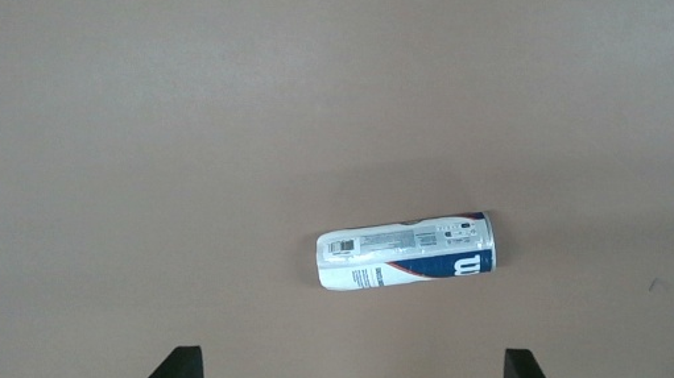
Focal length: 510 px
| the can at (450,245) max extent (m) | 0.207 |
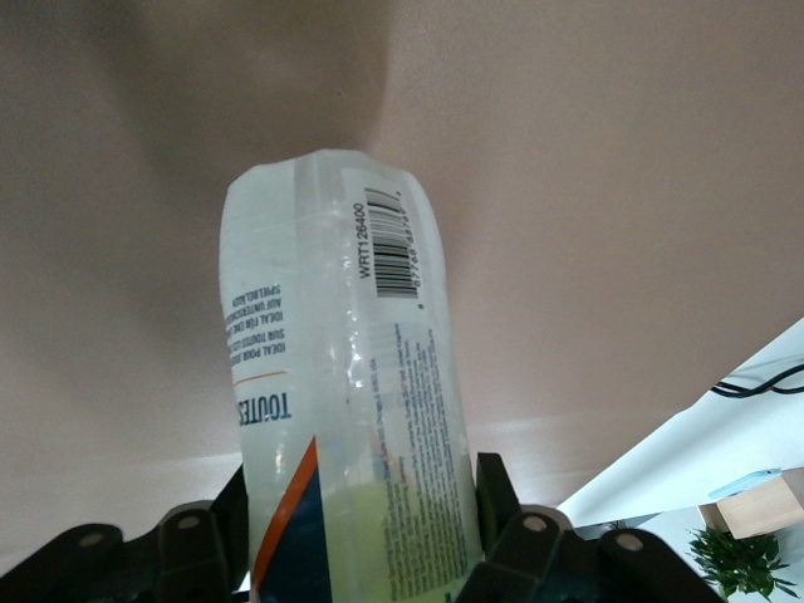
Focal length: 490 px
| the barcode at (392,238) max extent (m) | 0.031 |
